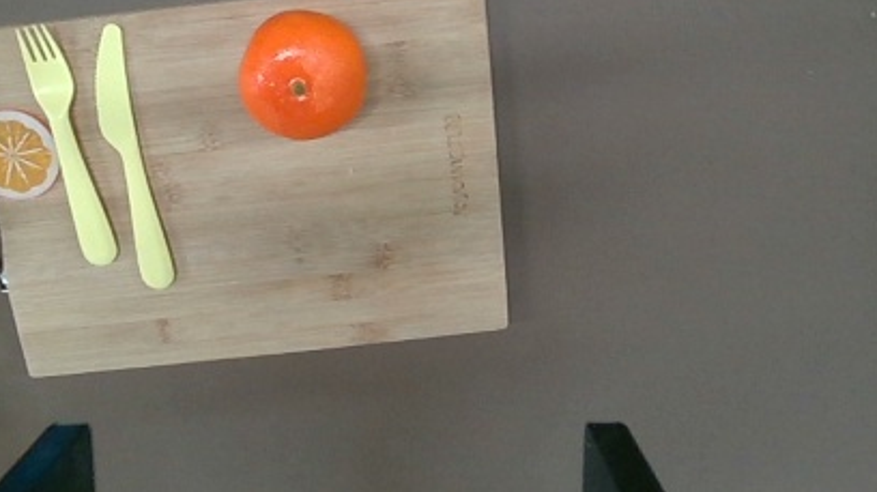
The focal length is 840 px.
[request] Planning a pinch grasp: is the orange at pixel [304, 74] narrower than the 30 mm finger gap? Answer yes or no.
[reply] no
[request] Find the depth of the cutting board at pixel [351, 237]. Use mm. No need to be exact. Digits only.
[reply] 545
